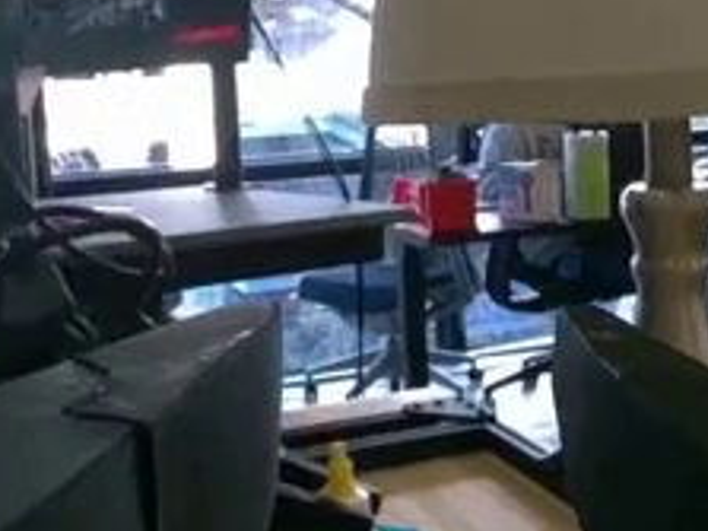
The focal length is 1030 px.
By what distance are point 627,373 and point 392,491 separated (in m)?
0.710

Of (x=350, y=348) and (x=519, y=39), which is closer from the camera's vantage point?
(x=519, y=39)

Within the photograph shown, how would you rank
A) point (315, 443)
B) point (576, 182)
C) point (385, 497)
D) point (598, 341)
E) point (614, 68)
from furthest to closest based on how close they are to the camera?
point (576, 182)
point (315, 443)
point (385, 497)
point (614, 68)
point (598, 341)

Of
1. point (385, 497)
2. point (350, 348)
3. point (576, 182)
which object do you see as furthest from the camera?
point (350, 348)

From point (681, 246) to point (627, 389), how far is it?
13.92 inches

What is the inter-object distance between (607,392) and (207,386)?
1.35 inches

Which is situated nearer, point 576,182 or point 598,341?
point 598,341

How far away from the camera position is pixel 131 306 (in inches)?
20.21

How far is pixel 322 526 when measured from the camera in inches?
19.42

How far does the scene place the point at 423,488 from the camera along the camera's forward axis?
2.557 feet

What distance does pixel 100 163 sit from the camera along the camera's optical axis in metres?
3.307

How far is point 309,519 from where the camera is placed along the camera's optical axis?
1.615 feet

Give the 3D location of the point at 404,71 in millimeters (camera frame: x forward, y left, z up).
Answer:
(369, -18, 70)

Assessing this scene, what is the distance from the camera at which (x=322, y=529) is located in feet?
1.617

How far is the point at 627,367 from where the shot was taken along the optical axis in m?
0.089

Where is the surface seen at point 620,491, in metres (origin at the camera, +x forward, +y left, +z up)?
(0.090, -0.023, -0.019)

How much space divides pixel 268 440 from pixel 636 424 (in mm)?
35

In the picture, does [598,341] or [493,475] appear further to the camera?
[493,475]

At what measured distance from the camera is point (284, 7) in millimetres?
3578

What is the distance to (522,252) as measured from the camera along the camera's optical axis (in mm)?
3390

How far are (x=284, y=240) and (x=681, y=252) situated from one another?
0.844 m

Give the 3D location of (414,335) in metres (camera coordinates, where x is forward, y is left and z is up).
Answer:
(3.109, -0.178, -0.202)

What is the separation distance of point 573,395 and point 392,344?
125.67 inches
